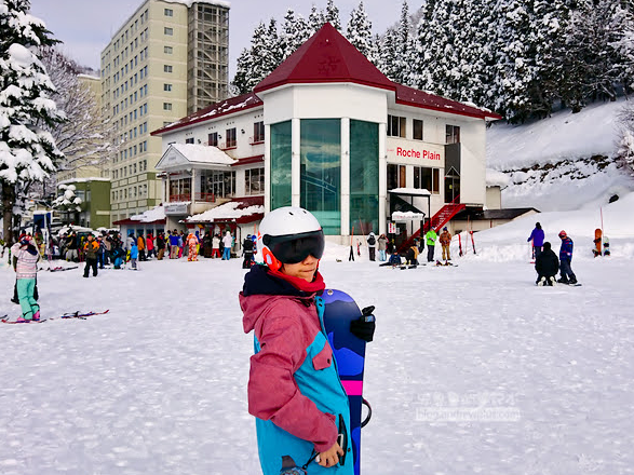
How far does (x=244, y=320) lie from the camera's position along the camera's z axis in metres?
2.23

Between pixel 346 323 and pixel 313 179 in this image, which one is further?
pixel 313 179

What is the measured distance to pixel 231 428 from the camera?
207 inches

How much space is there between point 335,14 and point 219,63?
1614 cm

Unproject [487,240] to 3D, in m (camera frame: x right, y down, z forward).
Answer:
(8.76, 0.13, 29.79)

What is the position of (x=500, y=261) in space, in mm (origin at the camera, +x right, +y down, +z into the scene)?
(7883, 1039, 24940)

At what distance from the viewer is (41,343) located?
9.10 m

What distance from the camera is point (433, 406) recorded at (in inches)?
220

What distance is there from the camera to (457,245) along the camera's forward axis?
97.5 ft

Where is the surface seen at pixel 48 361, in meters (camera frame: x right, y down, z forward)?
(-3.45, 1.58, 7.92)

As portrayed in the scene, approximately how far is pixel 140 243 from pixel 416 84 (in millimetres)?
32974

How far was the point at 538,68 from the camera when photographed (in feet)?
164

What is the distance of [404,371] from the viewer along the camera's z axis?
6.86m

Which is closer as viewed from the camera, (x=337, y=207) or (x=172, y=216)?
(x=337, y=207)

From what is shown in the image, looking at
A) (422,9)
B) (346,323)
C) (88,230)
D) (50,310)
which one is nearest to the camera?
(346,323)

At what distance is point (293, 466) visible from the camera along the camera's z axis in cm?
205

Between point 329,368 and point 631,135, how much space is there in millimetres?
39347

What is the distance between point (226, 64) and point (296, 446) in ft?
243

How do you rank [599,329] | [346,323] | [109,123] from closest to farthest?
[346,323], [599,329], [109,123]

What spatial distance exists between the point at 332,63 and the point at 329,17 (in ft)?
103

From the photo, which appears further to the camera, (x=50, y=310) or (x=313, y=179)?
(x=313, y=179)

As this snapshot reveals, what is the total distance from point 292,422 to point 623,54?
4853cm

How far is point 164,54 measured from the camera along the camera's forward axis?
7093cm
